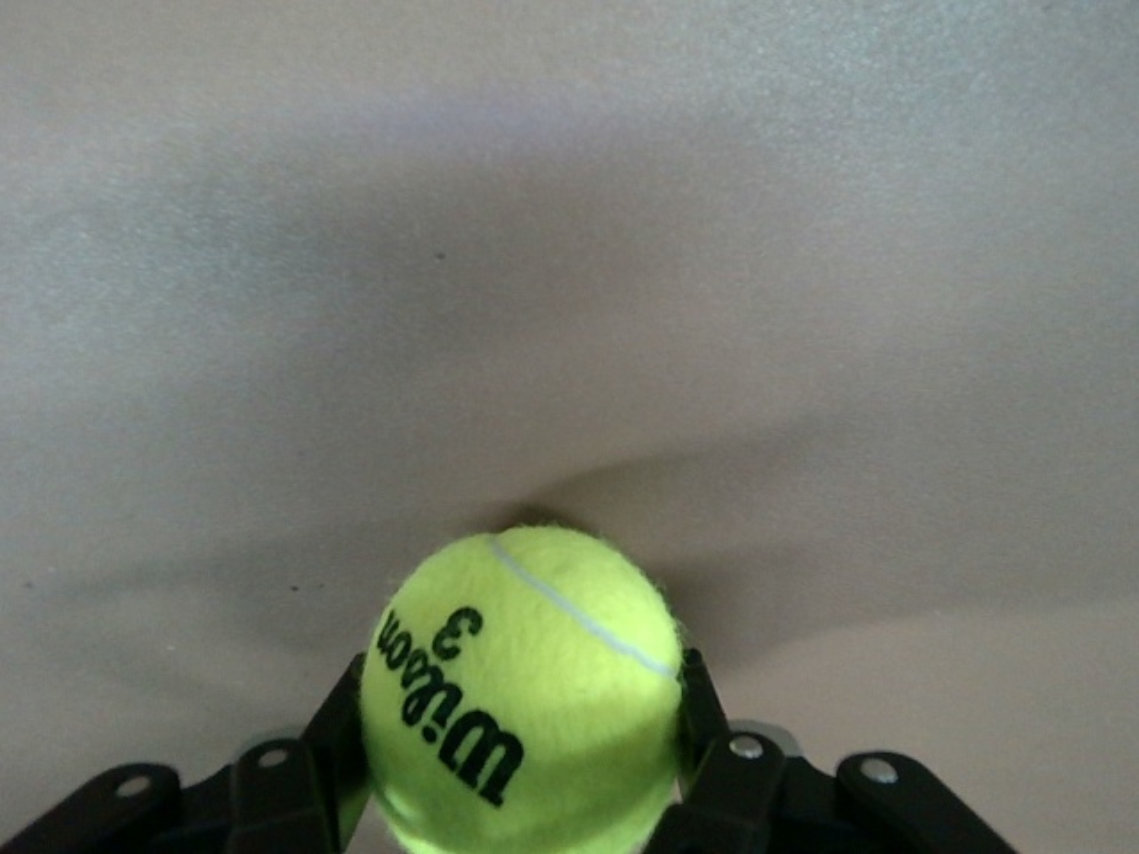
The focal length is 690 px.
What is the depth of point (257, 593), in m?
0.17
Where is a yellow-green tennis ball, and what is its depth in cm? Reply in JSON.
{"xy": [520, 685], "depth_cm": 11.6}
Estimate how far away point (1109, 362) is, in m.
0.14
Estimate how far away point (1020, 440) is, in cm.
14.8
